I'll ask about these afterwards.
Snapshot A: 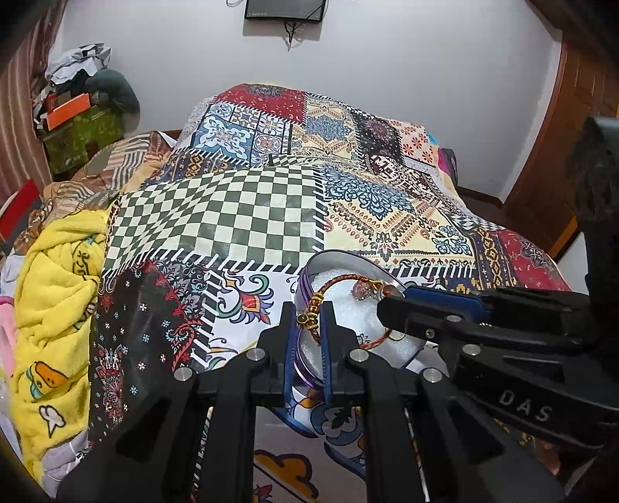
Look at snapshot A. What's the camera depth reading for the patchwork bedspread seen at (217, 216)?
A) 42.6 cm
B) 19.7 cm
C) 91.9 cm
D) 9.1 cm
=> B) 19.7 cm
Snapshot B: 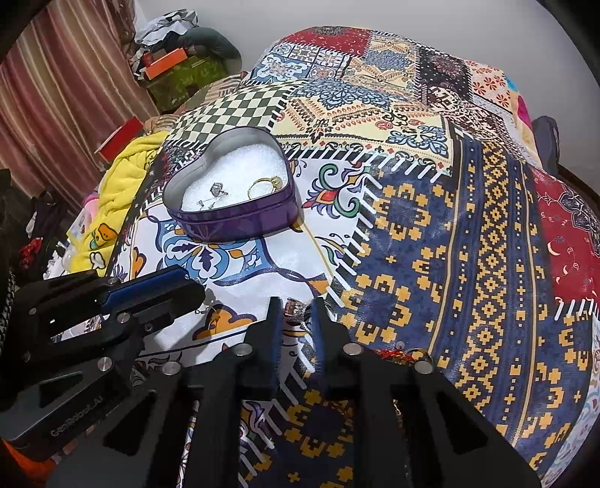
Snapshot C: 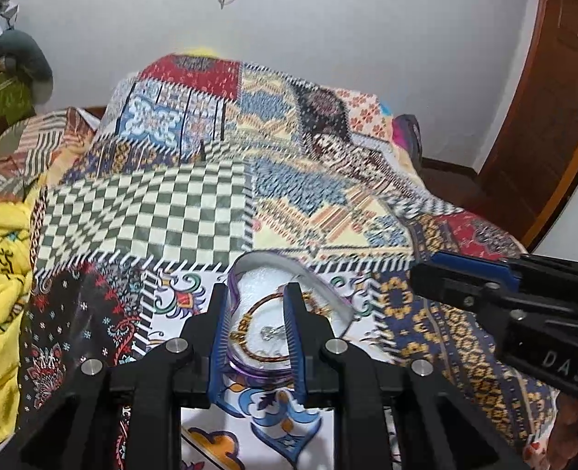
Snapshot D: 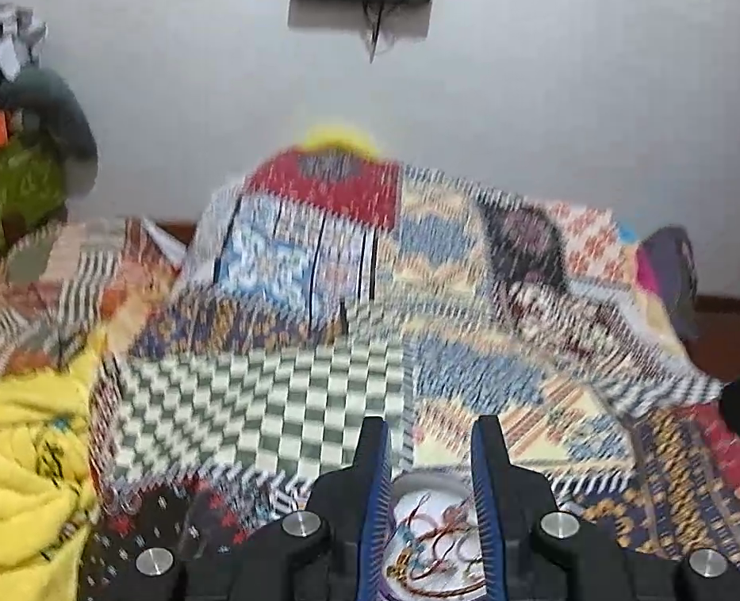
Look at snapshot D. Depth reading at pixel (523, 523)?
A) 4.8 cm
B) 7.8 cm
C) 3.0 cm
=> B) 7.8 cm
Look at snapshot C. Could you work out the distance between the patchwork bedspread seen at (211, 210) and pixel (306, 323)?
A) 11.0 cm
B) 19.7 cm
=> B) 19.7 cm
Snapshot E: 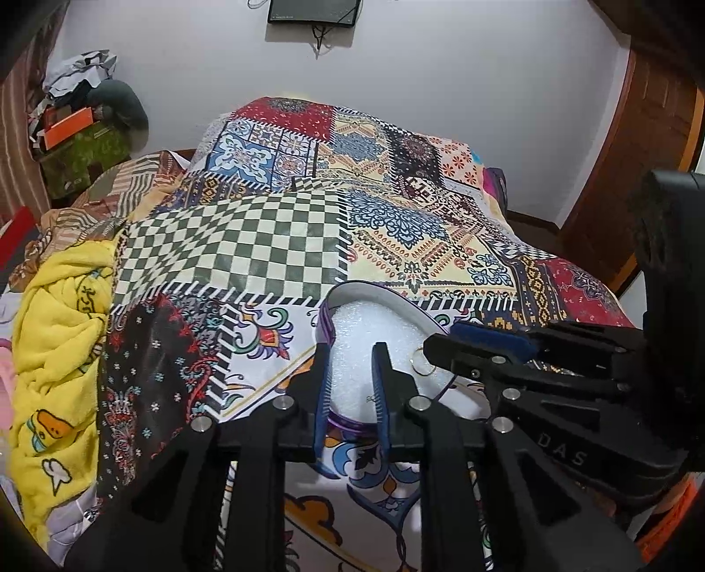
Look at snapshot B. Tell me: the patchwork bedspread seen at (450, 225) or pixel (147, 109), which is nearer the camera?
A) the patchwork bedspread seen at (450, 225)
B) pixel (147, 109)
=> A) the patchwork bedspread seen at (450, 225)
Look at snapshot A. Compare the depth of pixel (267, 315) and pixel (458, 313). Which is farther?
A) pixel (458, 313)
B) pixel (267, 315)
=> B) pixel (267, 315)
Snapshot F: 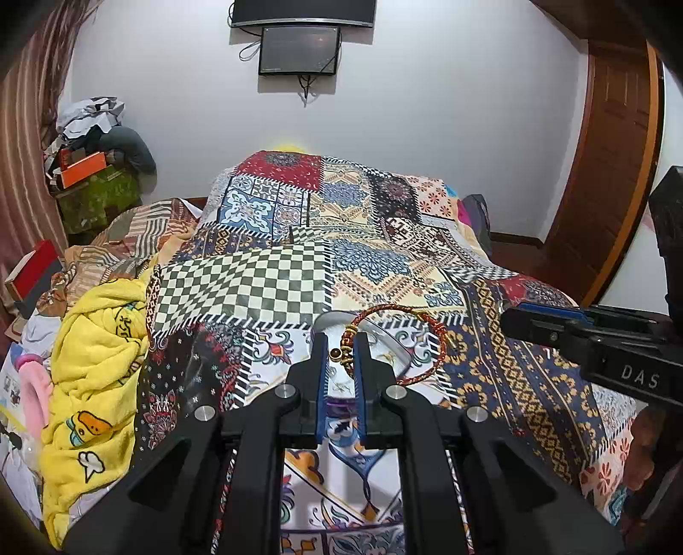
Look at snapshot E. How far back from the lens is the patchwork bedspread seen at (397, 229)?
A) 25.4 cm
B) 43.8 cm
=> A) 25.4 cm
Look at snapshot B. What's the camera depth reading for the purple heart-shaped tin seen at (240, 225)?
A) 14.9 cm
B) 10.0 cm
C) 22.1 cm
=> A) 14.9 cm
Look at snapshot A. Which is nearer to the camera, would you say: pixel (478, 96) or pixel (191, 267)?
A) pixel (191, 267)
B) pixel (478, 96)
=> A) pixel (191, 267)
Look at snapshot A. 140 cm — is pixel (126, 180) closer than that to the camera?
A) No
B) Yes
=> B) Yes
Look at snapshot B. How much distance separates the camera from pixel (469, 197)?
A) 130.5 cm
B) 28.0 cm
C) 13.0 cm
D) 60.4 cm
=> C) 13.0 cm
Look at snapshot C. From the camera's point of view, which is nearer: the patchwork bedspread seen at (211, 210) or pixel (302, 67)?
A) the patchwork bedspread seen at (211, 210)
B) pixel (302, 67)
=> A) the patchwork bedspread seen at (211, 210)
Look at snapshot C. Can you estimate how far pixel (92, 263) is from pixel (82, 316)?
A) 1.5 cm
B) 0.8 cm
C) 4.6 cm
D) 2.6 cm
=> C) 4.6 cm
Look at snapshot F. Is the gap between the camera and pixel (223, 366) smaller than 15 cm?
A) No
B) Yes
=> A) No
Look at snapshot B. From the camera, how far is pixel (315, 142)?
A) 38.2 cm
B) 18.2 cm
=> B) 18.2 cm
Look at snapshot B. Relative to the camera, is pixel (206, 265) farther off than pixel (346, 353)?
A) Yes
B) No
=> A) Yes
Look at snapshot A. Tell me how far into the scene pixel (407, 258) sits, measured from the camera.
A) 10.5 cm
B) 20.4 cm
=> B) 20.4 cm
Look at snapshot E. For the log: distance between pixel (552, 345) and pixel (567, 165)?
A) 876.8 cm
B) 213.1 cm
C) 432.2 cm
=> B) 213.1 cm
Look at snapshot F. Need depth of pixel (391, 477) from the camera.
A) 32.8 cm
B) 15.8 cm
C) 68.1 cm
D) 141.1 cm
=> B) 15.8 cm
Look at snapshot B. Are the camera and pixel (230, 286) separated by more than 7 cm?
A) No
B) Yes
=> B) Yes
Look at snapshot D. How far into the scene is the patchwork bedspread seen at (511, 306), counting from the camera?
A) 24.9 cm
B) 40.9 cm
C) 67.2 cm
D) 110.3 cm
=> C) 67.2 cm
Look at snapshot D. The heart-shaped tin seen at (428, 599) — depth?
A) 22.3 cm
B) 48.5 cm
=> A) 22.3 cm
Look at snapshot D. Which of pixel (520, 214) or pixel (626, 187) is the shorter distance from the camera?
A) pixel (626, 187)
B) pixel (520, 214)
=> B) pixel (520, 214)
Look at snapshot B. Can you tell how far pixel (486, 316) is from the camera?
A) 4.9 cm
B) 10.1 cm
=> B) 10.1 cm
